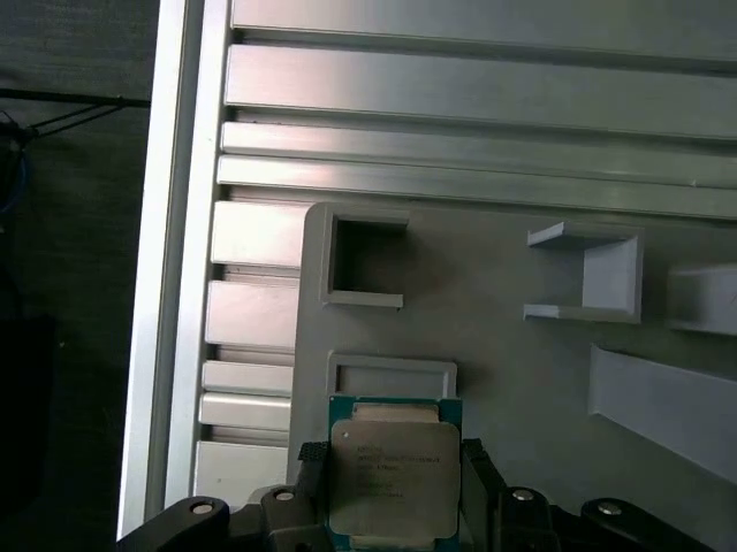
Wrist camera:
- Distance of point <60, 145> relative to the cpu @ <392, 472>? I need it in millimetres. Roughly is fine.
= 1262
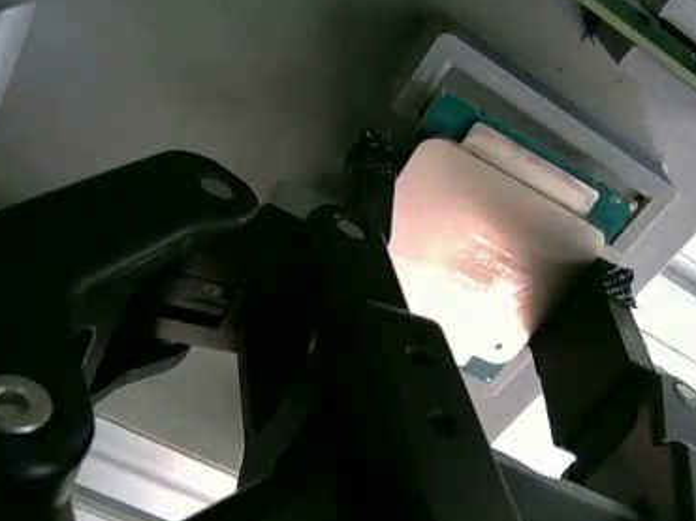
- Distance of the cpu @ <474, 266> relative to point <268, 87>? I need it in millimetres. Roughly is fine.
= 55
